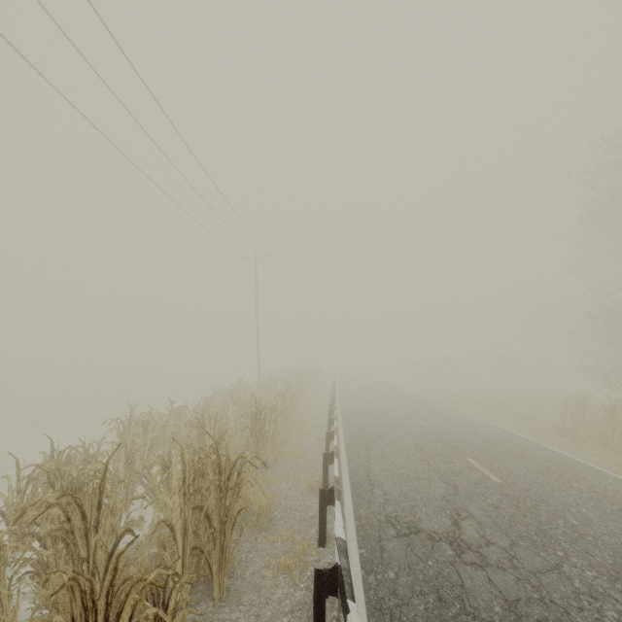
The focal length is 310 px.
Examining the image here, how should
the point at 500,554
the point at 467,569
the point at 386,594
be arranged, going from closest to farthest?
the point at 386,594
the point at 467,569
the point at 500,554

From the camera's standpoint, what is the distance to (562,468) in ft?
28.1

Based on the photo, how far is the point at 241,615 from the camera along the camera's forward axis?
152 inches

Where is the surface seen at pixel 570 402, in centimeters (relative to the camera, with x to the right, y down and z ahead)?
(1130, 401, 1356)

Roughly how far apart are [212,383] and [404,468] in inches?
1262

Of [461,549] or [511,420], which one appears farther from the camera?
[511,420]

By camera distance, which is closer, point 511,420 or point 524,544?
point 524,544

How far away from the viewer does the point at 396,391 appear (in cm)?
2647

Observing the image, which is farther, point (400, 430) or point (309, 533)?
point (400, 430)

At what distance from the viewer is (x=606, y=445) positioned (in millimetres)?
11922

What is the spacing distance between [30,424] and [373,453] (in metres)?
17.9

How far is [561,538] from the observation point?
16.8 feet

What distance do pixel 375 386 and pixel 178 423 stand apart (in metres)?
22.7

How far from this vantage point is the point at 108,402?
23.0 metres

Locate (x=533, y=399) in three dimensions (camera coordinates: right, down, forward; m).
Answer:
(16.79, 6.72, 23.52)

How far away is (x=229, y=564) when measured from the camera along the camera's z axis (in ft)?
13.8

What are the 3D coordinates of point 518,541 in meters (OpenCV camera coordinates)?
(3.36, 3.73, 5.03)

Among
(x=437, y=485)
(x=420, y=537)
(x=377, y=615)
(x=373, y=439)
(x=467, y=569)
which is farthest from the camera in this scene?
(x=373, y=439)
